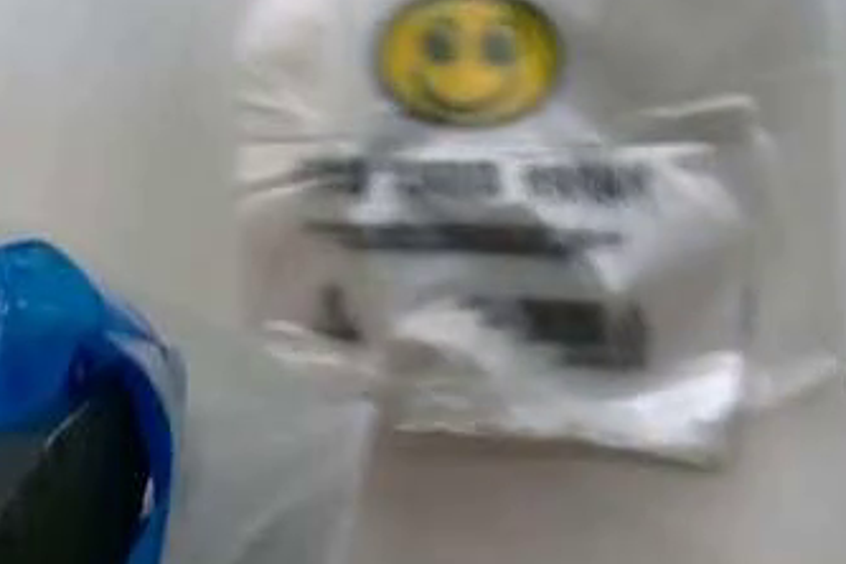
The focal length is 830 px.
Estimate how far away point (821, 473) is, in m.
0.451
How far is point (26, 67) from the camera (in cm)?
71.6
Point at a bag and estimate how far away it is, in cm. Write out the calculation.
Position in the image: (532, 95)
Opposite edges: (240, 101), (826, 101)
Size in pixels = 826 - 240 = 586 px
True size ≈ 34.7 cm
Distance = focal length · true size / size in pixels = 830 · 34.7 / 586 = 49.1 cm
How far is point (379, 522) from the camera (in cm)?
59.8
